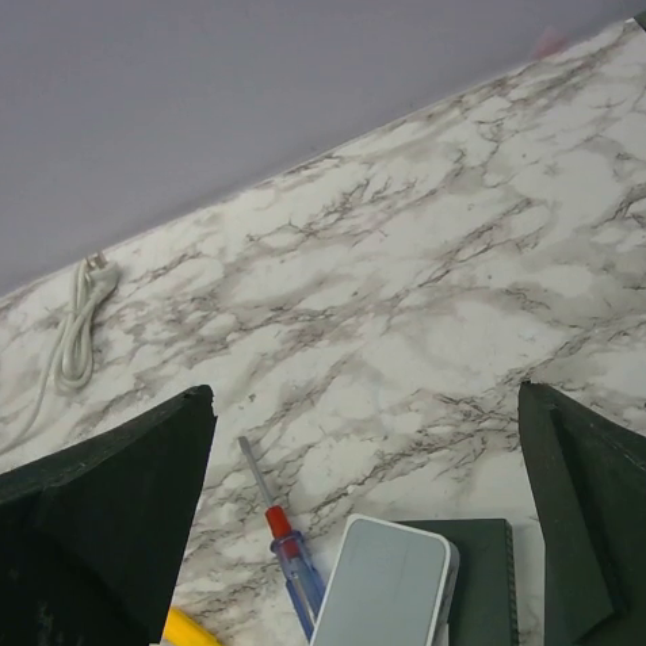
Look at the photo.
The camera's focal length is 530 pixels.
Question: hmm, the yellow screwdriver handle at <187, 630>... left of my hand or right?
Answer: Pretty sure it's left.

